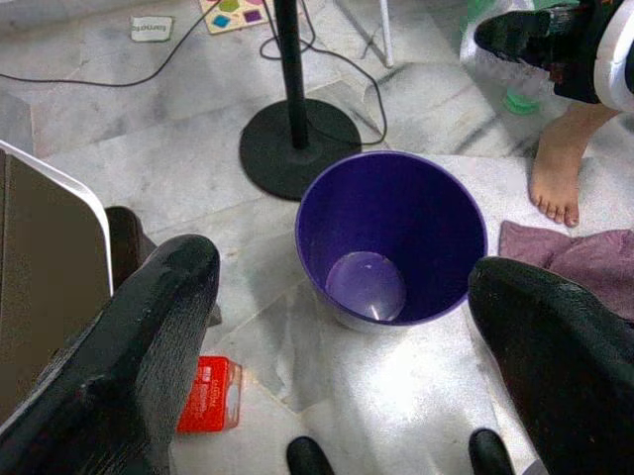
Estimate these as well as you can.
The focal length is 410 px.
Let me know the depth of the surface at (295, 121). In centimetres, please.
82.9 centimetres

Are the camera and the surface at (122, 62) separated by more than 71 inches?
No

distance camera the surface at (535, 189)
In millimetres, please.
882 millimetres

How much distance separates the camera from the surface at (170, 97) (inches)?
38.6 inches

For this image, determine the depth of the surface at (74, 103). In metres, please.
0.969 metres

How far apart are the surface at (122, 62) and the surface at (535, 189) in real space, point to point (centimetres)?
104.6 centimetres

